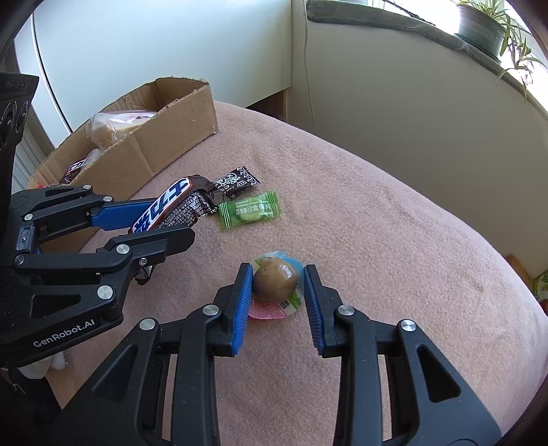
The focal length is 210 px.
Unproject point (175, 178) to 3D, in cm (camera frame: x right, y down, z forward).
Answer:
(-10.0, -3.9, 19.4)

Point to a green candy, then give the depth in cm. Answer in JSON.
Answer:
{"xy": [249, 209], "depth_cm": 16.1}

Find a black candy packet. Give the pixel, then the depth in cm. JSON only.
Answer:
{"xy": [236, 178], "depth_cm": 17.7}

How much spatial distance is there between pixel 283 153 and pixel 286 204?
0.213ft

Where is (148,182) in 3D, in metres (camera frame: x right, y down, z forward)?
(-0.134, -0.037, 0.194)

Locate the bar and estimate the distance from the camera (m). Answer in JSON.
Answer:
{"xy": [171, 202], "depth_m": 0.119}

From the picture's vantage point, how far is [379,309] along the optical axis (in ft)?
0.386

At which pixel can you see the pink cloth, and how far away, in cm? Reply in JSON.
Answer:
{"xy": [376, 240], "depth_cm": 14.6}

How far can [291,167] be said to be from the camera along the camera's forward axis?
19.3 cm

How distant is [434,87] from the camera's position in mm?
316

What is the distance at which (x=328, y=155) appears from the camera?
202mm

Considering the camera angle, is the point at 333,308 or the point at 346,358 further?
the point at 333,308

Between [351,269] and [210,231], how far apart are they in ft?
0.352

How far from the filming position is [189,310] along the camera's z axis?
123 millimetres

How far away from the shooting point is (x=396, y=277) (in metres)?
0.129

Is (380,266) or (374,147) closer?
(380,266)

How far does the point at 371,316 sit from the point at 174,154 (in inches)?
9.12

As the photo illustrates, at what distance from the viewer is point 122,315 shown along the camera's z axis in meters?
0.066

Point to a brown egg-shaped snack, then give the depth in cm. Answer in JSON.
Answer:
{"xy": [274, 280], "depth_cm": 10.7}

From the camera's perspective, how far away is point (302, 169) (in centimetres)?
19.1

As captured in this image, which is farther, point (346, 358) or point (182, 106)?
point (182, 106)

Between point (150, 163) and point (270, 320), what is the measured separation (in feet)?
0.592
